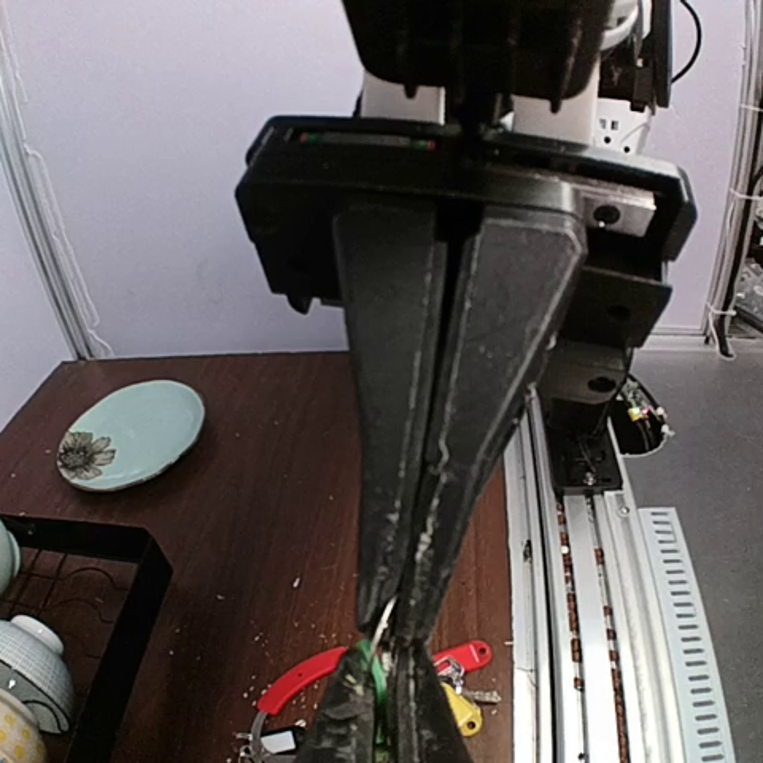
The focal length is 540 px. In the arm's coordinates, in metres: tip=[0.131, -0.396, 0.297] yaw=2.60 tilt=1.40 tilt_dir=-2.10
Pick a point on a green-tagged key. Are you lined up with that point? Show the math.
Green-tagged key: at (379, 690)
Going straight down, the gripper lands at: (385, 671)
Offset right in the image ≈ 0.000 m
Offset up in the image ≈ -0.012 m
Image right, in the arm's axes = (cos(yaw), sin(yaw)) = (cos(2.60), sin(2.60)) = (-0.857, 0.516)
Image up, in the arm's axes = (-sin(yaw), cos(yaw)) = (-0.516, -0.857)
Move = offset right * image right + offset up * image up = 0.000 * (-0.857, 0.516) + (-0.012) * (-0.516, -0.857) = (0.006, 0.010) m
Goal = tip + move = (0.131, -0.396) + (0.006, 0.010) = (0.137, -0.386) m
Length of the move = sqrt(0.006^2 + 0.010^2) = 0.012 m
Lined up (within 0.02 m)? 0.012 < 0.02, so yes
